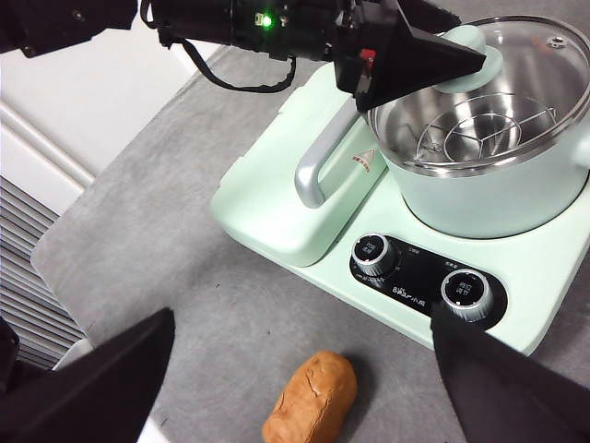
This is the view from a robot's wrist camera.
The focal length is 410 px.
What's the distance between the gripper's fingertips and the empty steel rack seen at x=475, y=128 (inches)? No need to be exact. Tell me briefly.
Straight-line range from the fingertips to the empty steel rack seen at x=475, y=128: 11 inches.
